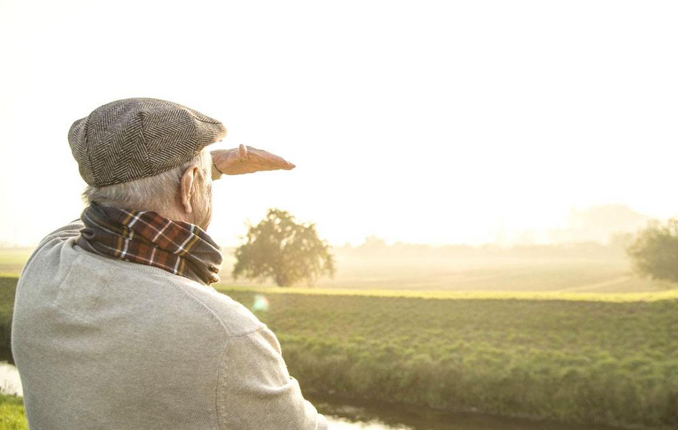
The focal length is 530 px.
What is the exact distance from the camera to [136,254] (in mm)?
1450

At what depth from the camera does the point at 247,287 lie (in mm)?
31088

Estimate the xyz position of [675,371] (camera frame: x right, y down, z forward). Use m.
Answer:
(9.44, 4.40, 14.48)

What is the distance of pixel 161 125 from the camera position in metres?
1.54

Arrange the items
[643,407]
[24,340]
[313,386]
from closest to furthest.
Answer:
[24,340]
[643,407]
[313,386]

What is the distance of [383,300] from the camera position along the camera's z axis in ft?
79.9

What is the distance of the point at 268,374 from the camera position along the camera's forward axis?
4.50ft

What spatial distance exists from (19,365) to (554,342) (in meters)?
18.5

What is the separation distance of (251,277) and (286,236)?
12.8 feet

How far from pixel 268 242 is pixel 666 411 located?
93.8 ft

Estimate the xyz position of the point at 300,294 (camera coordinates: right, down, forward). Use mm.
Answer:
(-1921, 3950, 26348)

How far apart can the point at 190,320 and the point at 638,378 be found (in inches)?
636

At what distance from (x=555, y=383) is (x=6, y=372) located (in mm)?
16141

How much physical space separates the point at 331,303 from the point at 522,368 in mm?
10634

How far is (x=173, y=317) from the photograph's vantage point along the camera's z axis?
133 cm

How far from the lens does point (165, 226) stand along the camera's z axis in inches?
58.8

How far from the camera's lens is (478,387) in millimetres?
15220

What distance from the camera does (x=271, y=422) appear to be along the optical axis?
54.1 inches

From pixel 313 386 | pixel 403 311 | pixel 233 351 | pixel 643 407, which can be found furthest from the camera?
pixel 403 311

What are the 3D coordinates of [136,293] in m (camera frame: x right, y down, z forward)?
(-0.52, 0.20, 1.38)

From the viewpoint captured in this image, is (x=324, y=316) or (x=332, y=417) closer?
(x=332, y=417)

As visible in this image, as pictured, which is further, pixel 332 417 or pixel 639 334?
pixel 639 334

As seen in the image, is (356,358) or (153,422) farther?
(356,358)
